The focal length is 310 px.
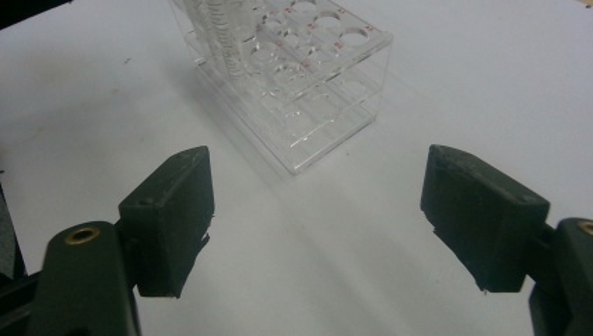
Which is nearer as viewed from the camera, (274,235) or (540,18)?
(274,235)

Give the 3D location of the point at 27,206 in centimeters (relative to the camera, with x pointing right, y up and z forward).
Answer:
(-19.0, -2.7, 21.3)

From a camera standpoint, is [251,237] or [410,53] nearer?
[251,237]

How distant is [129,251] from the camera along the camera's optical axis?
2.75 inches

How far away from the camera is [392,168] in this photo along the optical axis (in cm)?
21.0

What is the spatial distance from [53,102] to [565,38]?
454 millimetres

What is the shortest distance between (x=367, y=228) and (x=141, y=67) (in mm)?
250

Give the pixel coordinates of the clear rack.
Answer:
(294, 77)

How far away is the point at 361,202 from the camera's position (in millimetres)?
198

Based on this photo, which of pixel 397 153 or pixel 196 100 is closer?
pixel 397 153

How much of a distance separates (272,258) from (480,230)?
128mm

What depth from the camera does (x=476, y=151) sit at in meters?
0.21

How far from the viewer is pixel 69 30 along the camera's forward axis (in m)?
0.33

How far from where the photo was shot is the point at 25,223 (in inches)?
8.12

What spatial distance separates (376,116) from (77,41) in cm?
31.3

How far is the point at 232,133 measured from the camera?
0.773 ft

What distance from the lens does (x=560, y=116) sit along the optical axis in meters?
0.22

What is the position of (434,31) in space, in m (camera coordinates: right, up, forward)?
(0.129, 0.128, 0.283)
